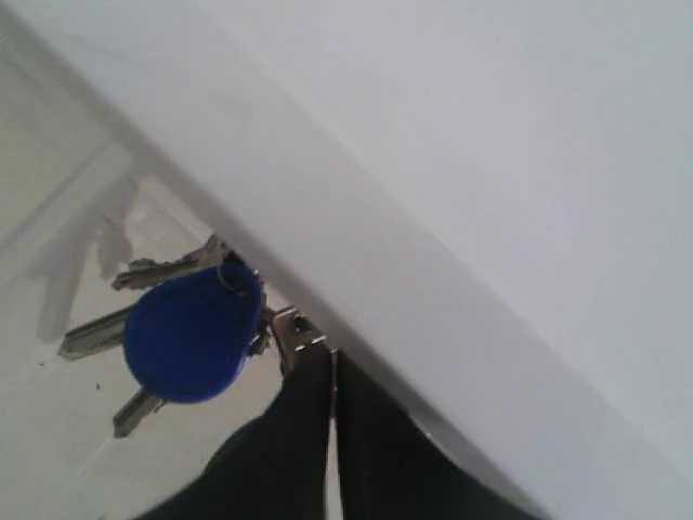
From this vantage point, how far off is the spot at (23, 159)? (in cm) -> 28.7 cm.
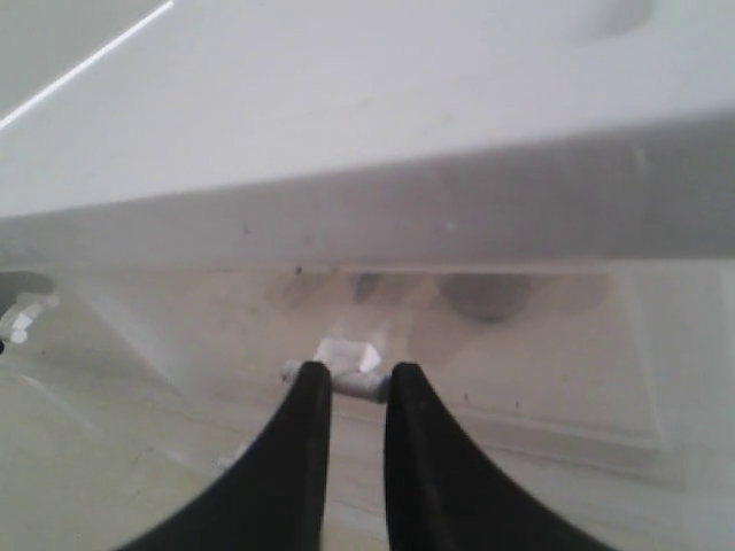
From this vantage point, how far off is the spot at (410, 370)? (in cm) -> 11.3 cm.
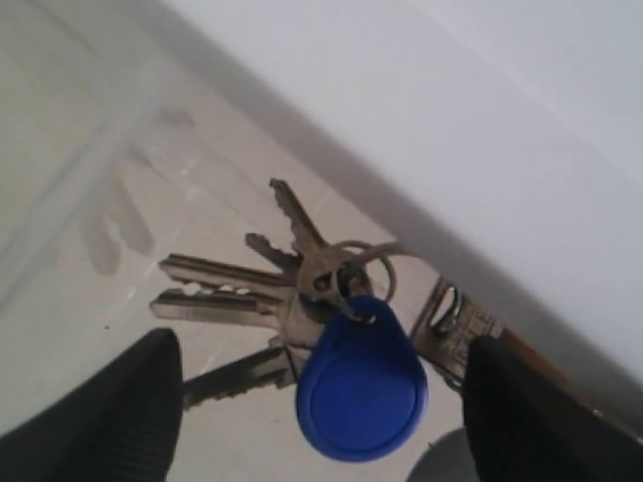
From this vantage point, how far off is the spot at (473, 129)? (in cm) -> 6.5 cm.
